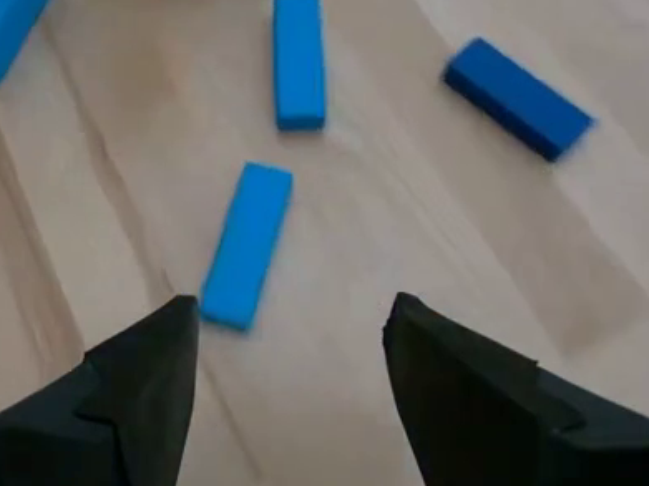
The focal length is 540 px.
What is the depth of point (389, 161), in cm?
26.9
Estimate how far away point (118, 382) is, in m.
0.07
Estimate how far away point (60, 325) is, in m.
0.25
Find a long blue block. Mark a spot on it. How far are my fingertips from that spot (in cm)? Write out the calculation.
Where the fingertips would meet: at (298, 314), depth ~ 10.9 cm
Long blue block: at (527, 105), depth ~ 25.9 cm
Ahead = object depth - fingertip depth = 25.9 - 10.9 = 15.0 cm
Right of the fingertips ~ 12.5 cm
Down from the fingertips ~ -7.6 cm
Distance = sqrt(ahead**2 + right**2 + down**2) = sqrt(15.0**2 + 12.5**2 + (-7.6)**2) = 21.0 cm
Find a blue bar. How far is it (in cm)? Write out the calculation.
Position in the image: (249, 233)
Opposite edges: (222, 322), (270, 167)
Size in pixels = sqrt((270 - 222)**2 + (322 - 167)**2) = 162 px
True size ~ 7.6 cm
Distance = focal length * true size / size in pixels = 540 * 7.6 / 162 = 25.3 cm
